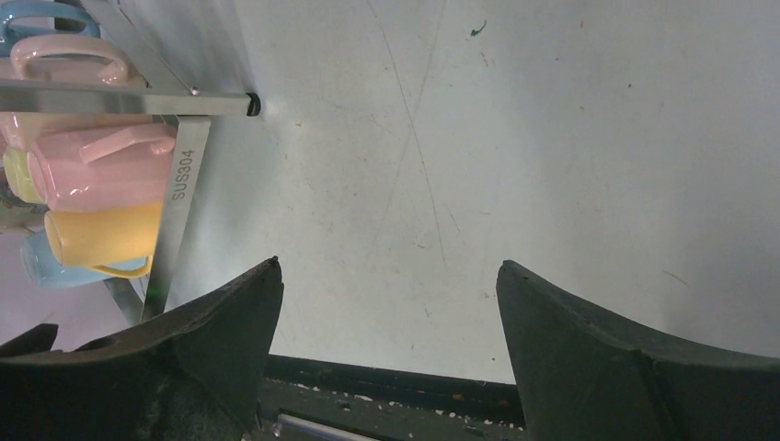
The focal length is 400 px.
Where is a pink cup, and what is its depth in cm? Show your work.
Position in the image: (98, 167)
Opposite edges: (99, 128), (108, 209)
Apparent span = √((108 - 99)² + (209 - 128)²) = 81 px
Real span ≈ 7.4 cm
Depth = focal length · real span / apparent span = 400 · 7.4 / 81 = 36.5 cm
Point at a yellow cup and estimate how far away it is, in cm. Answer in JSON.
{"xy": [98, 239], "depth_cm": 39.8}
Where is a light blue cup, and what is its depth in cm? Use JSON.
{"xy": [50, 275], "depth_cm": 45.5}
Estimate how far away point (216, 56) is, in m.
0.422
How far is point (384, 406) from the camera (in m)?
0.387
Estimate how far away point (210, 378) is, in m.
0.088
